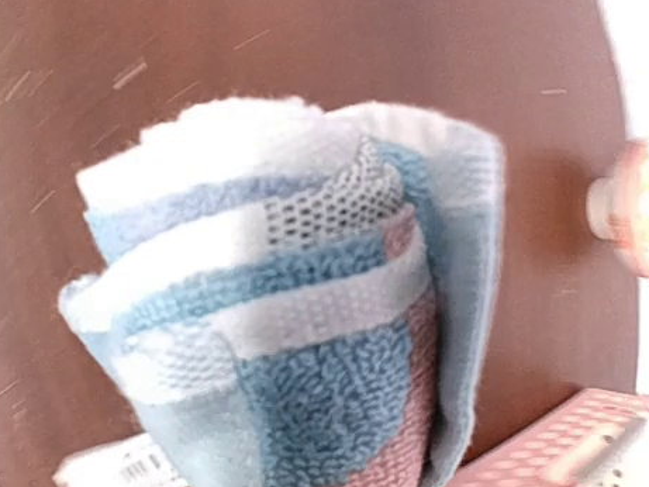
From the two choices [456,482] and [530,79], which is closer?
[456,482]

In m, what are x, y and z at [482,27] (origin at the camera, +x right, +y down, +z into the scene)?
(0.104, -0.142, 0.281)

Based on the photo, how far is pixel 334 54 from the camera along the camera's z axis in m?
0.226

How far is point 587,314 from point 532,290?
0.280ft

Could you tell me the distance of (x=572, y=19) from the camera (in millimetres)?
345

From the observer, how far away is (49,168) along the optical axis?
162mm

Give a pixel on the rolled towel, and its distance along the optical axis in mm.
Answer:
(299,339), 55 mm

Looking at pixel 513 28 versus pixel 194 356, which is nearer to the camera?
pixel 194 356

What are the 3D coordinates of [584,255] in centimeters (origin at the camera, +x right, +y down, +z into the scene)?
(20.5, 0.9, 33.9)

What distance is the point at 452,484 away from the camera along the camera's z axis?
9.92 inches

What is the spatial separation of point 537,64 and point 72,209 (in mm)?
315

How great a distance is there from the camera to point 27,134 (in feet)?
0.515

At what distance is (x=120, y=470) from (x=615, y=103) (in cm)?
47.2

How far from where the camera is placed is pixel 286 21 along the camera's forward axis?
0.212 m

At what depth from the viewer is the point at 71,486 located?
0.162m

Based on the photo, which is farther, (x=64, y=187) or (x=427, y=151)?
(x=64, y=187)

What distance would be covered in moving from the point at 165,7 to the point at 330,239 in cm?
17.8

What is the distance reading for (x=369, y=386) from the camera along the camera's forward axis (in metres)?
0.058
